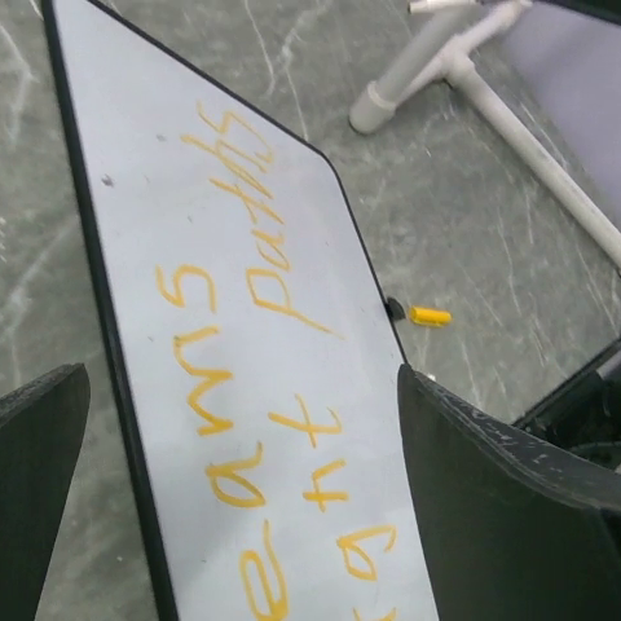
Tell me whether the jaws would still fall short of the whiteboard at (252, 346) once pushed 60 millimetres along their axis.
Yes.
